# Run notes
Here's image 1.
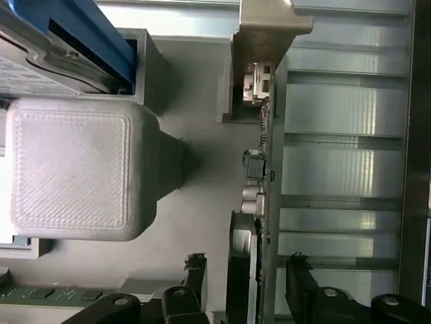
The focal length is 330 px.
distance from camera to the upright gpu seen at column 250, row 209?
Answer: ~13.5 cm
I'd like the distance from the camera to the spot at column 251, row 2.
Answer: ~8.3 cm
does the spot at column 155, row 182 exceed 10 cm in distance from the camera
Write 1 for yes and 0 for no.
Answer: 0
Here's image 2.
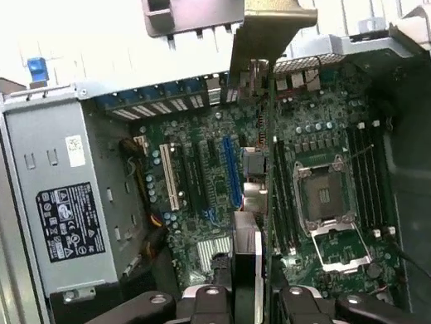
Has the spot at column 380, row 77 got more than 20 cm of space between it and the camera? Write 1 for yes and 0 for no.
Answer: 1
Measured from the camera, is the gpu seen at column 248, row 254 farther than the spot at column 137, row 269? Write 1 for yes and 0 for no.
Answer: 0
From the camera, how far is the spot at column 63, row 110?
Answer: ~28.8 cm
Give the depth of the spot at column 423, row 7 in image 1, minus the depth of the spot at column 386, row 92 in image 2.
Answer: -21.4 cm
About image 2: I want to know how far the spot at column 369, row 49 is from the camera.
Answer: ~29.5 cm
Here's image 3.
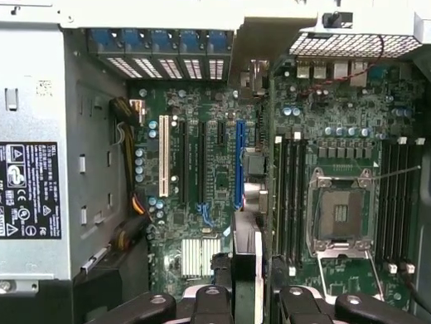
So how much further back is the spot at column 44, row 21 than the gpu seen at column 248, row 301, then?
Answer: ~8.3 cm
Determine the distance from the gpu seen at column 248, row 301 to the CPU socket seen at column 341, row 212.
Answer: ~27.1 cm
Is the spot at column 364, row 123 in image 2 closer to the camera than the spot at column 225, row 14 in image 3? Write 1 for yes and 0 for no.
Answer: 0
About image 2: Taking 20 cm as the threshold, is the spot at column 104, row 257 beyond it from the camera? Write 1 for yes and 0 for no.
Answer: 1
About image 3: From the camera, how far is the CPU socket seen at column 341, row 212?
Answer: ~36.0 cm
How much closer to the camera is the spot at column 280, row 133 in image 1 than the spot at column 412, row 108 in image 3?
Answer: 15.1 cm
